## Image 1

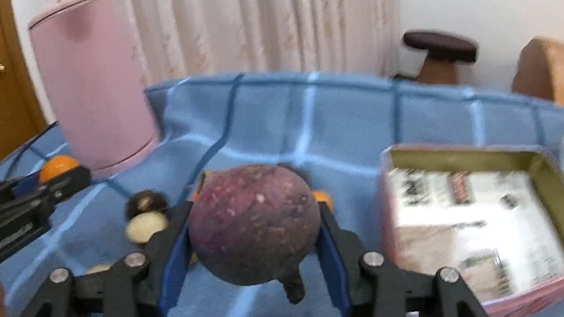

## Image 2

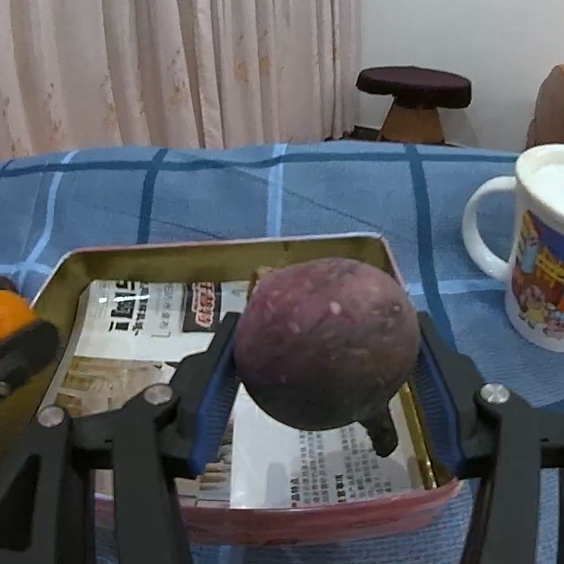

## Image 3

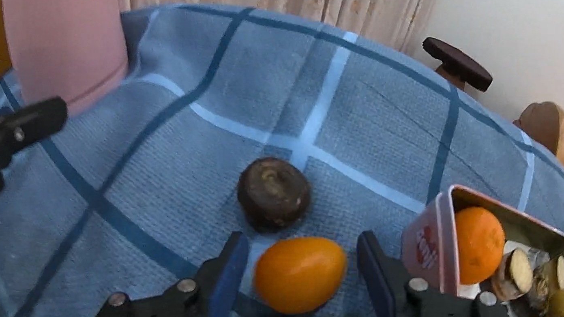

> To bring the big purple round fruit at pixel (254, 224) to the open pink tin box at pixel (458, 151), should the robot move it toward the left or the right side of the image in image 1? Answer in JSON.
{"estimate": "right"}
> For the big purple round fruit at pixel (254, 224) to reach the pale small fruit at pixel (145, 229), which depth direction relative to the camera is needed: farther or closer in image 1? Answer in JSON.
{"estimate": "farther"}
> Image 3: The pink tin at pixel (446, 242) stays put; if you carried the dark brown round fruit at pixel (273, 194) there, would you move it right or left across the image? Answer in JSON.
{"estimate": "right"}
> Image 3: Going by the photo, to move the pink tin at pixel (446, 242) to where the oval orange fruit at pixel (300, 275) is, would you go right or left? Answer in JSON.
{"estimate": "left"}
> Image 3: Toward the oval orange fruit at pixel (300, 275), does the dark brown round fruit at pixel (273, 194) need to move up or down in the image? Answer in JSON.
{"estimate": "down"}
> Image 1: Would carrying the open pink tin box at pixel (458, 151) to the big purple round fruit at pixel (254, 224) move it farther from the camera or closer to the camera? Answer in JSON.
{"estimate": "closer"}
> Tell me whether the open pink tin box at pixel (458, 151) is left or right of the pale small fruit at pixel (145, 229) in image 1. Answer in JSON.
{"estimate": "right"}
